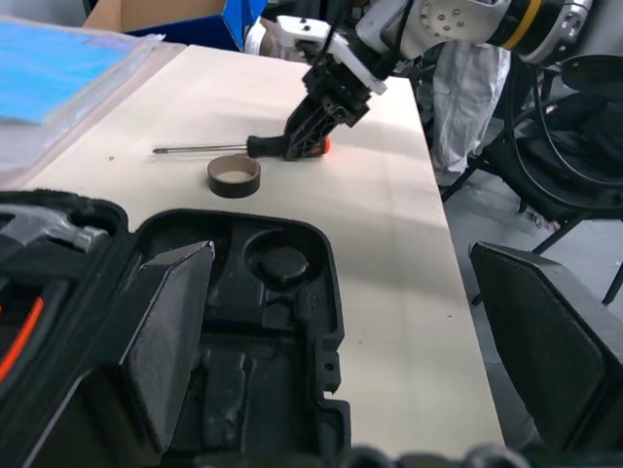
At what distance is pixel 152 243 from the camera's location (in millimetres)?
259

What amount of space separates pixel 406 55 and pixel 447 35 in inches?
1.49

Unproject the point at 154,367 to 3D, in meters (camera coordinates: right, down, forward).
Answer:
(-0.027, 0.023, 0.065)

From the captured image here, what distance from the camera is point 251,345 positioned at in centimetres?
22.5

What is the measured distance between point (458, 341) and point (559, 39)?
24.3 centimetres

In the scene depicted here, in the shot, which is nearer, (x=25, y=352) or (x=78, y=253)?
(x=25, y=352)

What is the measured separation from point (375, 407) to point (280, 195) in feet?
0.663

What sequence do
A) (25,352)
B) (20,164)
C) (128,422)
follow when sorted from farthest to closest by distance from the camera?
(20,164) → (25,352) → (128,422)

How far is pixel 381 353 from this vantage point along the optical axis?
0.785 feet

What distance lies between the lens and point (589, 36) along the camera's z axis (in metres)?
0.285

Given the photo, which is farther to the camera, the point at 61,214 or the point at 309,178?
the point at 309,178

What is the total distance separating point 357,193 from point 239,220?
13.3cm

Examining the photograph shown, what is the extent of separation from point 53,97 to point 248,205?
0.915 feet

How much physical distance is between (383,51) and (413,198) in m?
0.138

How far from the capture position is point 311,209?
1.121 feet

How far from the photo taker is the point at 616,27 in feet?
0.909

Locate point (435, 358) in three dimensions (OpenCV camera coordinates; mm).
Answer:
(79, 78, 243)

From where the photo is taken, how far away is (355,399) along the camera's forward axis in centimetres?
21.3

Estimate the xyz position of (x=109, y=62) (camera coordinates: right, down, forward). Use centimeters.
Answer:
(-27.3, -23.4, 51.1)

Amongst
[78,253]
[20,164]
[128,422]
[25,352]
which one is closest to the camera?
[128,422]

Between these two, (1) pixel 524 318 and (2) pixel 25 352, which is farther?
(2) pixel 25 352

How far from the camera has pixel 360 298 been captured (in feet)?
0.890

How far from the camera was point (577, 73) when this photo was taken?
306 millimetres
